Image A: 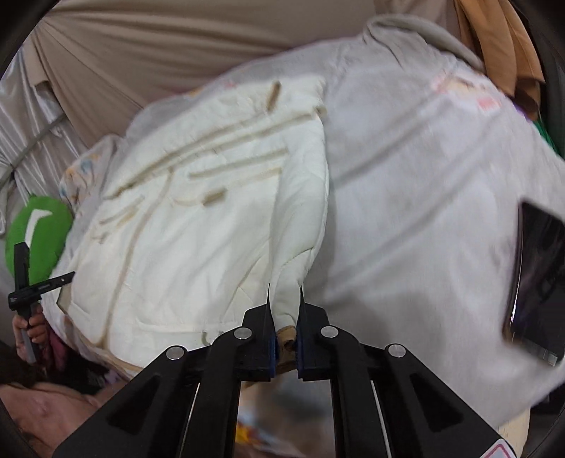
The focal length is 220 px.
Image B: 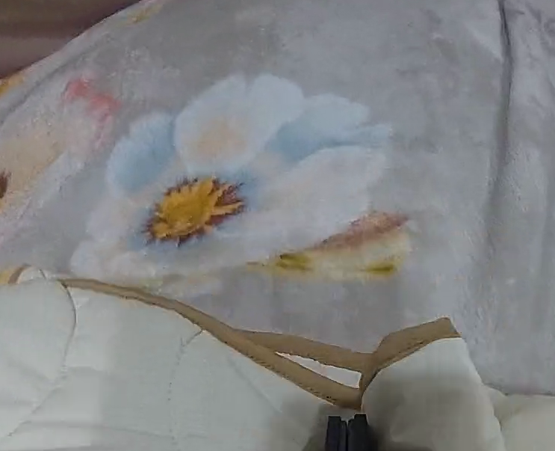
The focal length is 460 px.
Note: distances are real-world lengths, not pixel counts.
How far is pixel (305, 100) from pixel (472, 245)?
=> about 13.6 centimeters
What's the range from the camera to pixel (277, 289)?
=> about 17.6 centimeters
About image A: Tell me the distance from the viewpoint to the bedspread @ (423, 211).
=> about 16.7 centimeters
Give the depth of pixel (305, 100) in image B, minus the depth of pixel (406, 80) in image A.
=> -5.1 centimeters
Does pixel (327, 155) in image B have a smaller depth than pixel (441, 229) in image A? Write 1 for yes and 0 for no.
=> 0
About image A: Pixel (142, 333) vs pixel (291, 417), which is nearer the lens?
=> pixel (291, 417)
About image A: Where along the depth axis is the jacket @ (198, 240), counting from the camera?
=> about 21.5 centimeters
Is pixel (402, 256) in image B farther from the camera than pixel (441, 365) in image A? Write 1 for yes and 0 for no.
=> 1
